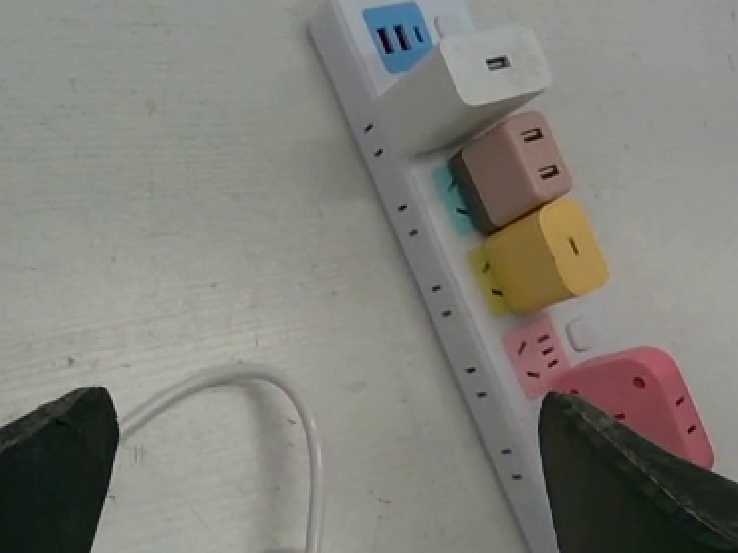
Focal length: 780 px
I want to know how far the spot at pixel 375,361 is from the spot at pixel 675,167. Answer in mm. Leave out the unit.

260

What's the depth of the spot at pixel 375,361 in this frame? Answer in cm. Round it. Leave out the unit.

36

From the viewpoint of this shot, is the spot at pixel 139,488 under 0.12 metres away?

No

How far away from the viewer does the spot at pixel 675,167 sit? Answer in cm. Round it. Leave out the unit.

50

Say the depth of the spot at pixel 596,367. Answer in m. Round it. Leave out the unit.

0.35

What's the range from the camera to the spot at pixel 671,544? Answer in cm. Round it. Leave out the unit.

9

